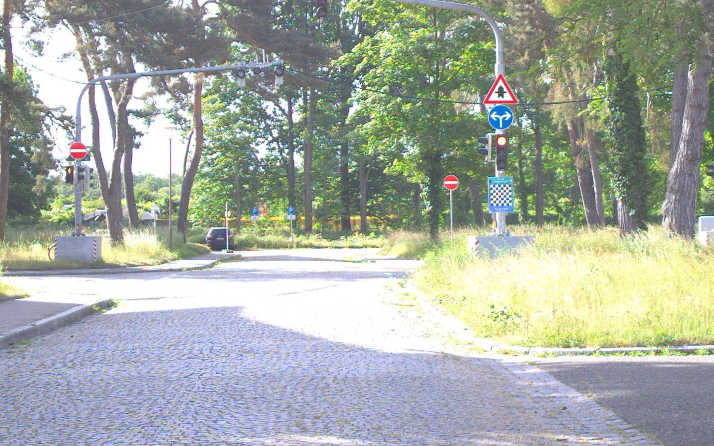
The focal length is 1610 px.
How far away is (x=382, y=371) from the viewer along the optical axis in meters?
15.9

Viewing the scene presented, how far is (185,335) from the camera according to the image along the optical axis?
21.4 meters

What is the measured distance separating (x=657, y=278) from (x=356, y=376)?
328 inches

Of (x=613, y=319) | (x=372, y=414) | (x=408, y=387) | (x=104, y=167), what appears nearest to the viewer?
(x=372, y=414)

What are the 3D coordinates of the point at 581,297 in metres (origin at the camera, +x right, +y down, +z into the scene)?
(2.77, 0.91, 19.87)

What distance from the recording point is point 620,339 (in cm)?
1892

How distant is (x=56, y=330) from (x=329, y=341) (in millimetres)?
5101

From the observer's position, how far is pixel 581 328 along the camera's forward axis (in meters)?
19.5

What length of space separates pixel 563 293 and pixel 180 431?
37.1ft

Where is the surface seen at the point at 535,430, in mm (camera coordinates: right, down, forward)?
(1331, 1543, 12007)

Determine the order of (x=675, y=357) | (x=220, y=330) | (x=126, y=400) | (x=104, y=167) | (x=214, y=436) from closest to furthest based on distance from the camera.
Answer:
1. (x=214, y=436)
2. (x=126, y=400)
3. (x=675, y=357)
4. (x=220, y=330)
5. (x=104, y=167)

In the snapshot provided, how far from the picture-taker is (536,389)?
15.1 metres

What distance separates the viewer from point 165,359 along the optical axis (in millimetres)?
17592

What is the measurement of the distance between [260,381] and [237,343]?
4.60m

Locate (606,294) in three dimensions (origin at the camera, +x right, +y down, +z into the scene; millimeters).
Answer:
(3595, 1022, 23147)

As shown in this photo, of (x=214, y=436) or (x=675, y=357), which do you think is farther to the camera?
(x=675, y=357)

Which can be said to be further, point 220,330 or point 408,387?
point 220,330

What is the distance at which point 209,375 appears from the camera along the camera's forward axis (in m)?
15.6

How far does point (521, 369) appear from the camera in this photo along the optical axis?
17.3 metres

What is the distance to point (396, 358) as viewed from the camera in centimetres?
1760

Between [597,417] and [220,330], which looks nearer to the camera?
[597,417]

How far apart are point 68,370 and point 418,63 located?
5265cm

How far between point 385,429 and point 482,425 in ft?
2.89
